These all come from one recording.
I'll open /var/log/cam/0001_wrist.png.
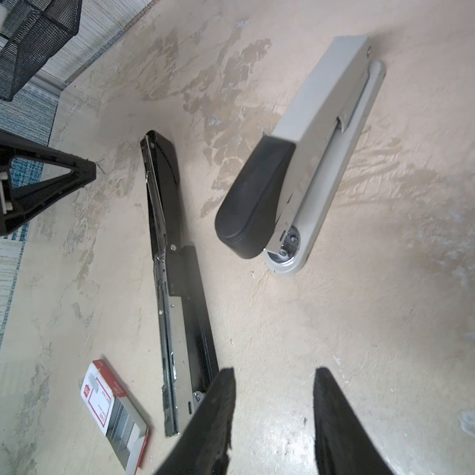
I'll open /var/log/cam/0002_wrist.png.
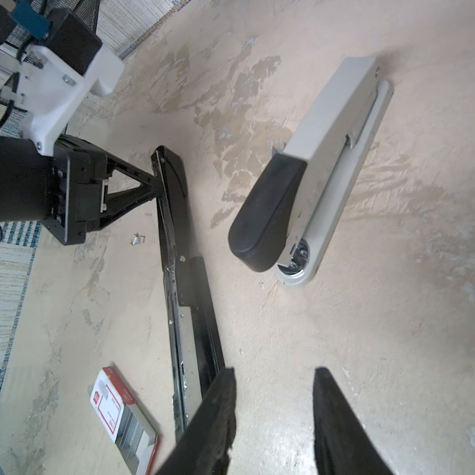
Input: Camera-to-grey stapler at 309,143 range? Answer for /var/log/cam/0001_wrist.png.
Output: 0.155 meters
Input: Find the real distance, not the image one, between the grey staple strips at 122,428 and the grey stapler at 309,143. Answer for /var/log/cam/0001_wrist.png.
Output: 0.298 meters
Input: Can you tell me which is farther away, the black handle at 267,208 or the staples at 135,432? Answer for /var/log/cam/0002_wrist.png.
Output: The staples
